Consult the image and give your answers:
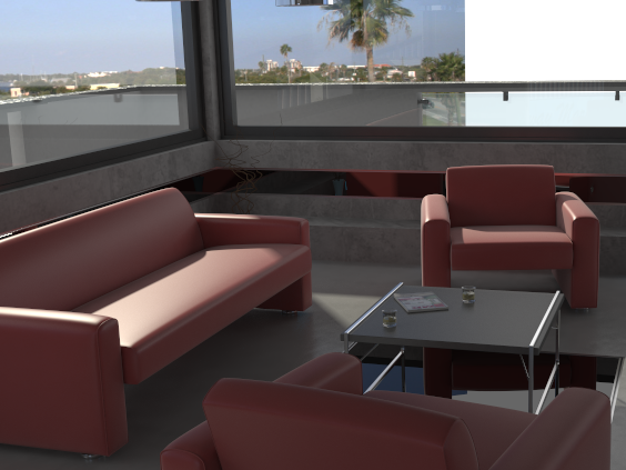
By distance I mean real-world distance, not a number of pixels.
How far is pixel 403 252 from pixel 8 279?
12.6ft

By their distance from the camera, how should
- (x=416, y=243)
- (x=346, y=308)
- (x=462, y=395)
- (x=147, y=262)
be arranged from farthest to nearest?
(x=416, y=243), (x=346, y=308), (x=147, y=262), (x=462, y=395)

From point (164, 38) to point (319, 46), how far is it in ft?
4.33

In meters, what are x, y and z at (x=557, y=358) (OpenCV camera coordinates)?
(1.40, 0.71, 5.57)

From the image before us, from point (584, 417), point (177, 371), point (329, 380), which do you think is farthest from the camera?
point (177, 371)

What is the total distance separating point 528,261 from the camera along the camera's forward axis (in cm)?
641

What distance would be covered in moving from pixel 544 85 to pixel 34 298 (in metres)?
4.63

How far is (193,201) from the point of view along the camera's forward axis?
8637 mm

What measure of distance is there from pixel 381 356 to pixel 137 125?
3.24m

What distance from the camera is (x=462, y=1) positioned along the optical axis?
810cm

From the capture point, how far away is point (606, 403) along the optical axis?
10.8 feet

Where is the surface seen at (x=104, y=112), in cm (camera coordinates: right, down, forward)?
(-157, -92, 758)

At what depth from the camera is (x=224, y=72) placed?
8950 mm

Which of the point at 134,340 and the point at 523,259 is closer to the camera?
the point at 134,340

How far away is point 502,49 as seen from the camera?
26.5 feet

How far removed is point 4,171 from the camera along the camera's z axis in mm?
6452

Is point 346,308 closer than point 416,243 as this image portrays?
Yes

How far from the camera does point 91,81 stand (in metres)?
7.41

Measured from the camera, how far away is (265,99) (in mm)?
8915

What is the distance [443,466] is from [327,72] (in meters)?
6.39

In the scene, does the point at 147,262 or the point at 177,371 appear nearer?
the point at 177,371

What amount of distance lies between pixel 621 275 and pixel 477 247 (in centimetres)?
169

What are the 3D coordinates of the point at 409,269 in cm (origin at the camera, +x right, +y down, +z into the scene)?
(78, 28, 796)
